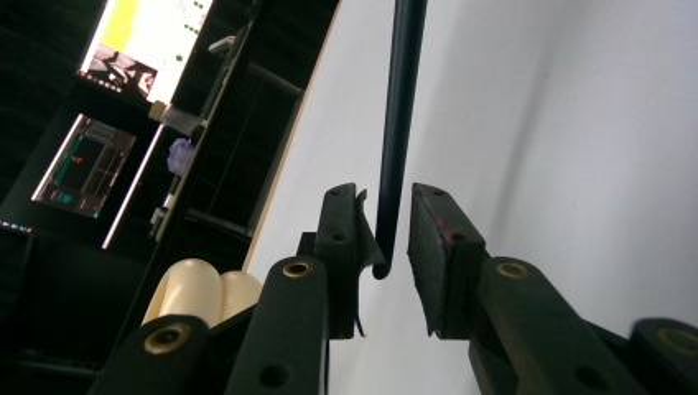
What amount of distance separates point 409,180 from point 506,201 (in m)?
0.074

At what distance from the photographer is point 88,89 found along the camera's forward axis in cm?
140.7

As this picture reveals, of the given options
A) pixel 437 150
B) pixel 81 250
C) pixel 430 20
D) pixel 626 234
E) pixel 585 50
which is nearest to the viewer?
pixel 626 234

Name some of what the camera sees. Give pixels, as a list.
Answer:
- cream stacked-ring holder [198,288]

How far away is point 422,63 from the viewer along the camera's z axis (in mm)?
260

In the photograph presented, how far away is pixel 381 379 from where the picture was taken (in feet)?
0.580

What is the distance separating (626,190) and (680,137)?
21 mm

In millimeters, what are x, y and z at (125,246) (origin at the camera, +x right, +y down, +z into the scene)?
(-899, 193, 1426)

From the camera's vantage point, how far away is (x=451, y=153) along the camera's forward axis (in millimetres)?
195

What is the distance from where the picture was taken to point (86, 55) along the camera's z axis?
1.398m

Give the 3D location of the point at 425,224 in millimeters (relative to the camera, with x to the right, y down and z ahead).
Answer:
(20, 7, 92)

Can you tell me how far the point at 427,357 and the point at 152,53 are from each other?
173.6 cm

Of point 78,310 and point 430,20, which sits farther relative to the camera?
point 78,310

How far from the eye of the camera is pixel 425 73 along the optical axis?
9.84 inches

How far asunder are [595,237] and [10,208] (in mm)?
1756

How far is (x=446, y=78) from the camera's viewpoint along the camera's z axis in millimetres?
226

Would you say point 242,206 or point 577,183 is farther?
point 242,206

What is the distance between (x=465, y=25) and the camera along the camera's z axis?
0.755 ft
